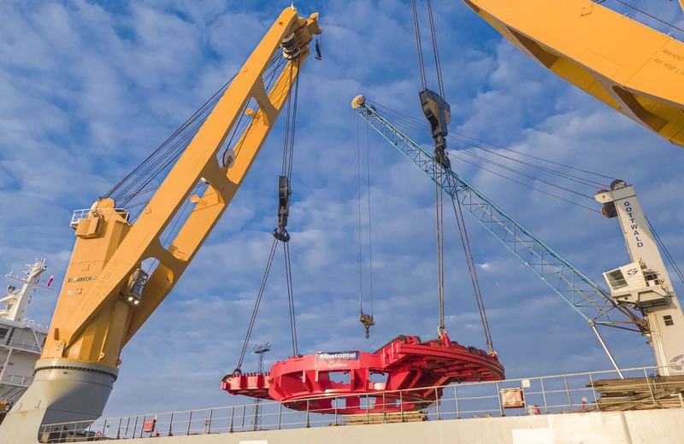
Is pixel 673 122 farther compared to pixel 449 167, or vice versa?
pixel 449 167

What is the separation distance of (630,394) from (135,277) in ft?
78.7

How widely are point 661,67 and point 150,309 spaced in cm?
2643

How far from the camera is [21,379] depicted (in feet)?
112

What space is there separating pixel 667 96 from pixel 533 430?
31.3 feet

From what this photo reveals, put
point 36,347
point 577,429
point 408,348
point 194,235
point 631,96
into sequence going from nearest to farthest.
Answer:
point 577,429, point 631,96, point 408,348, point 194,235, point 36,347

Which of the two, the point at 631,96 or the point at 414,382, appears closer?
the point at 631,96

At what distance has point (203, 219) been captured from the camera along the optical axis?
27.9 meters

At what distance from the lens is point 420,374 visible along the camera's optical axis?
20.9 meters

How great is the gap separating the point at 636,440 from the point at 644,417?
0.58 metres

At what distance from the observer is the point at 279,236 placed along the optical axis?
91.4ft

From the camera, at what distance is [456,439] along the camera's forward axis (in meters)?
13.8

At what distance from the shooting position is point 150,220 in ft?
79.8

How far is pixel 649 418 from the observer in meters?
11.5

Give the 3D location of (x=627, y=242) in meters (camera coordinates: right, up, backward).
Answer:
(18.63, -1.37, -31.27)

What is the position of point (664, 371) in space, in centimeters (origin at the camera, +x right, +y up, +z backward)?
(1793, -834, -2658)

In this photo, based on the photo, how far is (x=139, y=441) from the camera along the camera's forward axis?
66.5ft

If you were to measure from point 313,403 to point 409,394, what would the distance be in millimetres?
4599

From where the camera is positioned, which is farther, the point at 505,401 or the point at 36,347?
the point at 36,347

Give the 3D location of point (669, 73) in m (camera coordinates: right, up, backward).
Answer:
(8.65, 3.94, -12.65)

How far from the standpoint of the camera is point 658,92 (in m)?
12.7

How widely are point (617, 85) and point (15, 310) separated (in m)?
41.5

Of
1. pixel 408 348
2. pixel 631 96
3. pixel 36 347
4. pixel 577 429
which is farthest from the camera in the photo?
pixel 36 347
